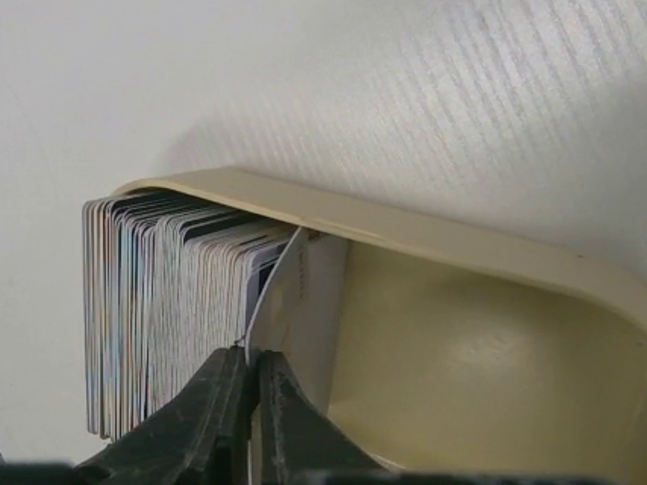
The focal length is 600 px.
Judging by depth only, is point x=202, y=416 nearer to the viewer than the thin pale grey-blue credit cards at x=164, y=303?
yes
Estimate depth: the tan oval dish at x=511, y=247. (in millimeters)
170 mm
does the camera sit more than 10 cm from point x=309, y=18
yes
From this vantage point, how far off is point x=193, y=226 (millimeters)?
167 mm
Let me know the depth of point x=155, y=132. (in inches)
9.4 in
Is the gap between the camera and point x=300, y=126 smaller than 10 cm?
no
